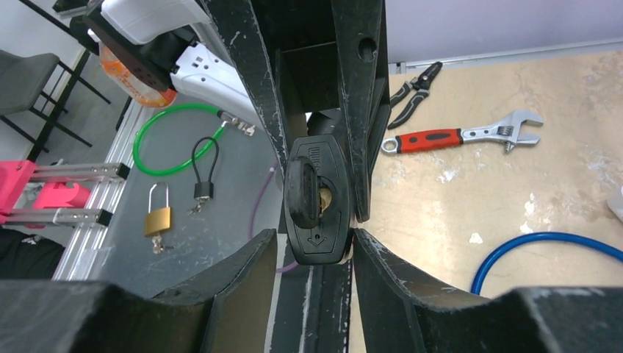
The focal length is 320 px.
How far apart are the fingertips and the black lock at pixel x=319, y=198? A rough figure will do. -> The fingertips are 3 cm from the black lock at pixel x=319, y=198.
